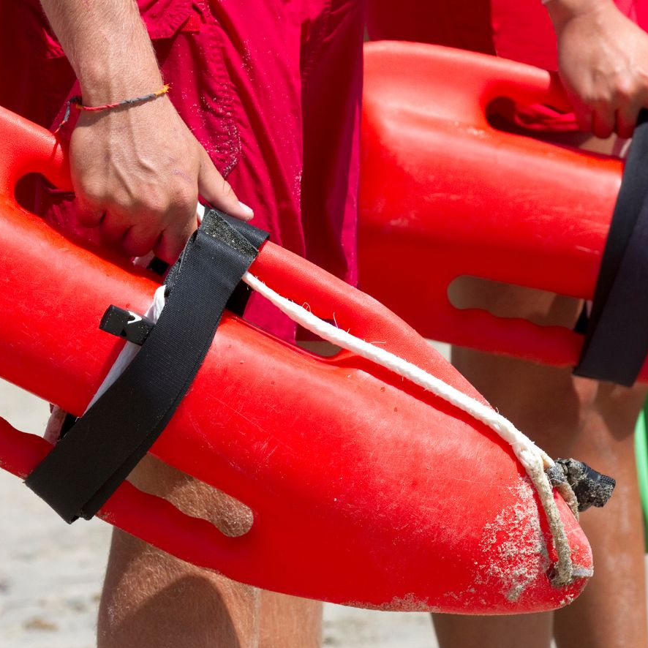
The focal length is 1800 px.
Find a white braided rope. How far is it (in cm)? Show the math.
Position in the image: (451, 396)
Edges: (249, 272), (570, 548)
Apparent span = √((570 - 249)² + (548 - 272)²) = 423 px
Actual span ≈ 28.7 cm
Depth = focal length × actual span / apparent span = 1800 × 28.7 / 423 = 122.1 cm
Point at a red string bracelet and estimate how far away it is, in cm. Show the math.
Position in the image: (108, 105)
Edges: (63, 114), (168, 91)
Apparent span = √((168 - 63)² + (114 - 91)²) = 107 px
Actual span ≈ 7.0 cm
Depth = focal length × actual span / apparent span = 1800 × 7.0 / 107 = 117.8 cm
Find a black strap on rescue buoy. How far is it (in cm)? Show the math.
Position in the image: (151, 372)
Edges: (61, 514), (246, 224)
Apparent span = √((246 - 61)² + (514 - 224)²) = 344 px
Actual span ≈ 22.4 cm
Depth = focal length × actual span / apparent span = 1800 × 22.4 / 344 = 117.2 cm
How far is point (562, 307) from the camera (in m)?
1.59
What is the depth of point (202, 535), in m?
1.24
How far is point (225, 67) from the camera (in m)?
1.22
